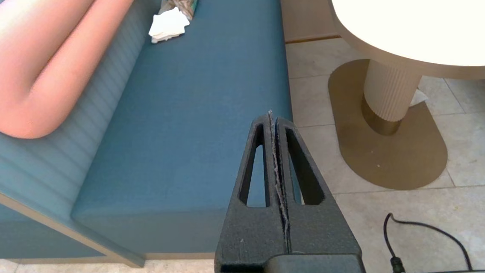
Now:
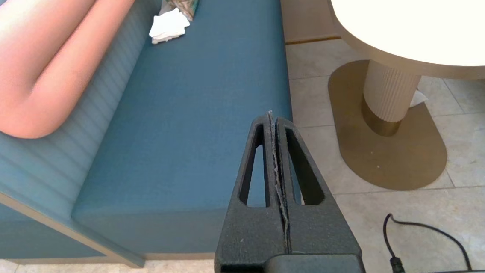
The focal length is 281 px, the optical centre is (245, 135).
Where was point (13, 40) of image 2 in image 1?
[11, 40]
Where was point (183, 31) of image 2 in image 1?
[183, 30]
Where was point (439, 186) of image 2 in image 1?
[439, 185]
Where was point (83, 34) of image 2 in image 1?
[82, 33]
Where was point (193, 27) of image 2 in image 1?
[193, 26]
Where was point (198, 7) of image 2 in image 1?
[198, 6]
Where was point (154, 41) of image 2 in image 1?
[154, 40]
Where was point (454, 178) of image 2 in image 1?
[455, 177]
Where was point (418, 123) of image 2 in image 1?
[418, 122]
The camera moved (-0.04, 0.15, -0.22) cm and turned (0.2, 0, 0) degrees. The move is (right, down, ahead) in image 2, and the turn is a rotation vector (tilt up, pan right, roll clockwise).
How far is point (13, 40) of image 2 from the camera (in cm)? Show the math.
Match in image 1: (11, 40)
Lens distortion: small
Without the rotation = (11, 40) rotated by (-0.2, 0, 0) degrees = (11, 41)
Shift in x = 11 - 13 = -2 px, too small to triangulate
Depth ≈ 52.6 cm
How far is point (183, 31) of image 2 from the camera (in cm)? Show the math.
Match in image 1: (183, 30)
Lens distortion: small
Without the rotation = (183, 30) rotated by (-0.2, 0, 0) degrees = (183, 31)
Shift in x = 183 - 183 = 0 px, too small to triangulate
Depth ≈ 102.4 cm
